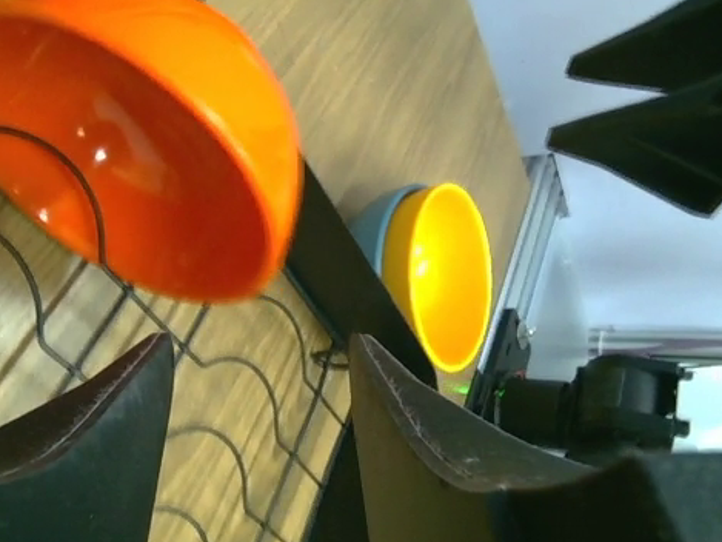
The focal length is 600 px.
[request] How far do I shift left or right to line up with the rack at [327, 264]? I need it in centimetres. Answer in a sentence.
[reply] The left-right offset of the rack at [327, 264] with respect to the end effector is 2.6 centimeters to the right.
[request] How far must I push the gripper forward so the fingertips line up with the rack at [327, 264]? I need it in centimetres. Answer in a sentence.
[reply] The approach depth from the fingertips to the rack at [327, 264] is about 10.3 centimeters.
